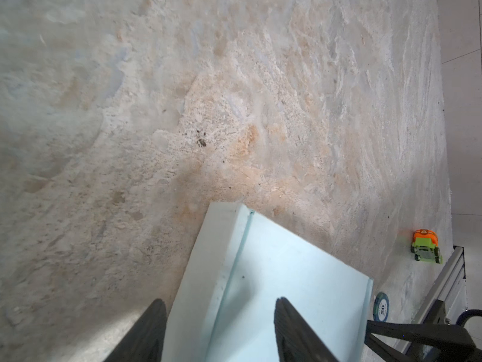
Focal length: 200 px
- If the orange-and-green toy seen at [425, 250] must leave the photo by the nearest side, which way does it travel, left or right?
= right
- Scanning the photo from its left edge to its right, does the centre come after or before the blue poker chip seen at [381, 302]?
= before
